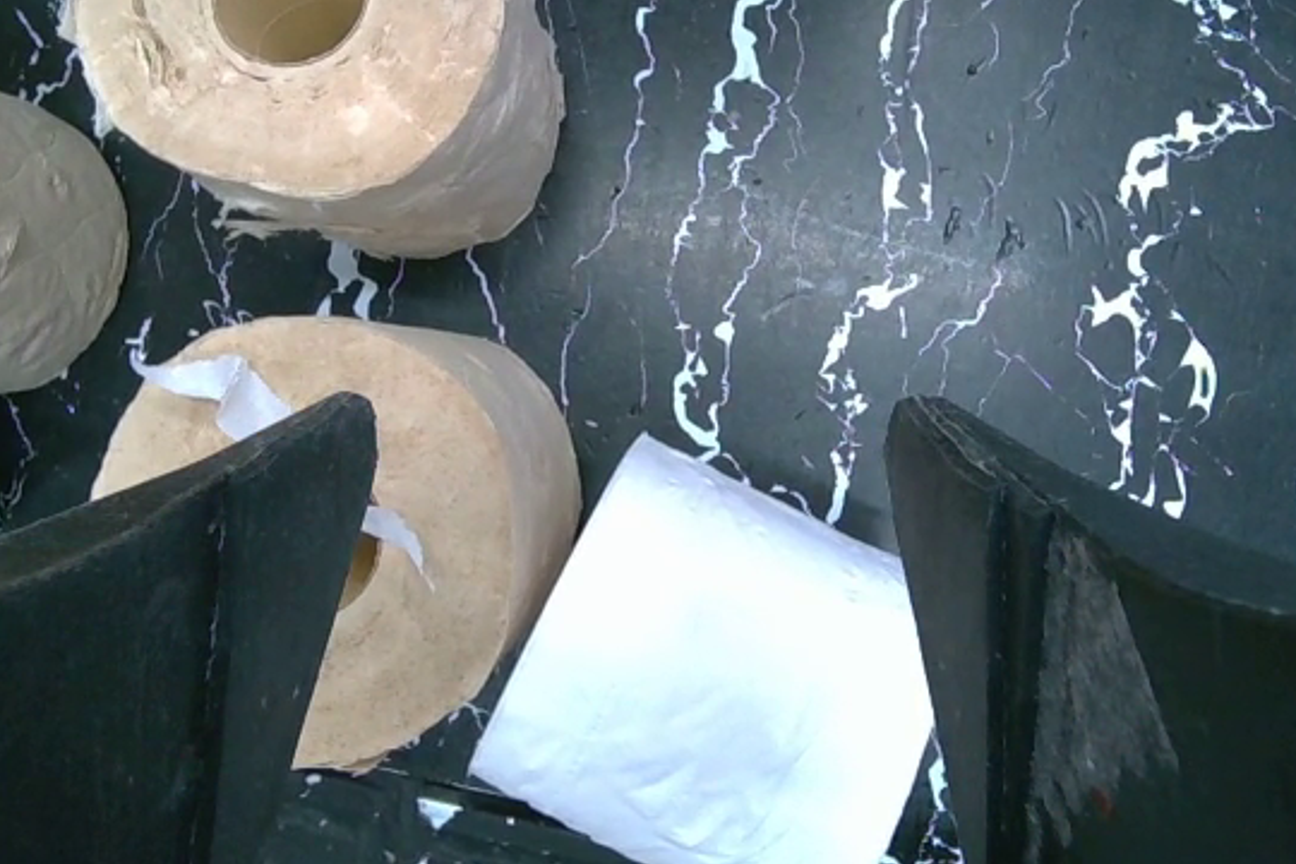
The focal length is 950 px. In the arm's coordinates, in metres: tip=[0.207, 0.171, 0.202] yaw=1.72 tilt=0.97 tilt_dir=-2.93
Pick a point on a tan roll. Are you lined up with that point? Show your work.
Tan roll: at (20, 243)
Where the gripper would land if it went straight down: (690, 402)
Error right in the picture ~ -0.205 m
Error up in the picture ~ 0.049 m
Picture right, in the arm's axes = (cos(yaw), sin(yaw)) = (cos(1.72), sin(1.72)) = (-0.149, 0.989)
Picture up, in the arm's axes = (-sin(yaw), cos(yaw)) = (-0.989, -0.149)
Move = error right * picture right + error up * picture up = -0.205 * (-0.149, 0.989) + 0.049 * (-0.989, -0.149) = (-0.018, -0.210) m
Goal = tip + move = (0.207, 0.171) + (-0.018, -0.210) = (0.189, -0.039) m
Length of the move = sqrt((-0.018)**2 + (-0.210)**2) = 0.211 m
Lined up (within 0.02 m)? 0.211 >= 0.02, so no
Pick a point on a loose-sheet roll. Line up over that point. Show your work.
Loose-sheet roll: at (714, 706)
Where the gripper would land if it went straight down: (690, 402)
Error right in the picture ~ 0.010 m
Error up in the picture ~ -0.073 m
Picture right, in the arm's axes = (cos(yaw), sin(yaw)) = (cos(1.72), sin(1.72)) = (-0.149, 0.989)
Picture up, in the arm's axes = (-sin(yaw), cos(yaw)) = (-0.989, -0.149)
Move = error right * picture right + error up * picture up = 0.010 * (-0.149, 0.989) + (-0.073) * (-0.989, -0.149) = (0.071, 0.021) m
Goal = tip + move = (0.207, 0.171) + (0.071, 0.021) = (0.278, 0.192) m
Length of the move = sqrt(0.071**2 + 0.021**2) = 0.074 m
Lined up before moving (within 0.02 m)? 0.074 >= 0.02, so no
